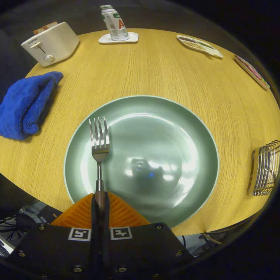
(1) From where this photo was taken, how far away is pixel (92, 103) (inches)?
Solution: 8.3
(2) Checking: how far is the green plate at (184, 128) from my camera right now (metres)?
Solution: 0.173
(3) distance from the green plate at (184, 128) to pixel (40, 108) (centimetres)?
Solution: 24.4
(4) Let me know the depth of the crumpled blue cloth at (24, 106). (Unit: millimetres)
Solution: 148
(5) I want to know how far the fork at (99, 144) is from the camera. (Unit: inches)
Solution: 6.2
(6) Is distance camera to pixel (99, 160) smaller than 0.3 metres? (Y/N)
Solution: Y
